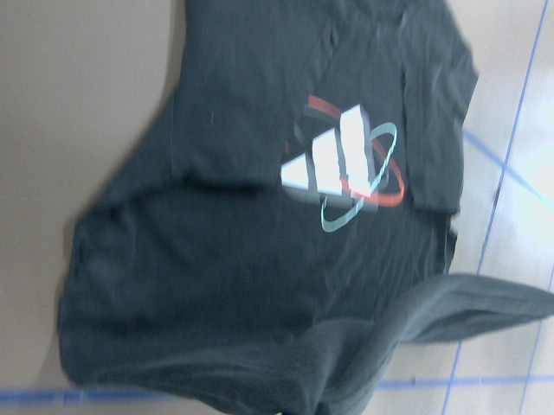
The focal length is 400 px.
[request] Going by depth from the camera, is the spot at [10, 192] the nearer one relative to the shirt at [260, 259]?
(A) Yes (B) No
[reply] A
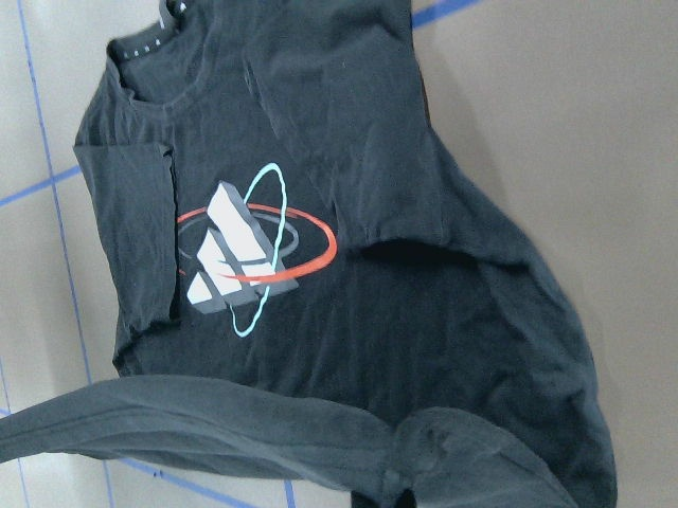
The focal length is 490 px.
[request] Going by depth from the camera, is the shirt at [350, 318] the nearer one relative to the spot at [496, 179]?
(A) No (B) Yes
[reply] A
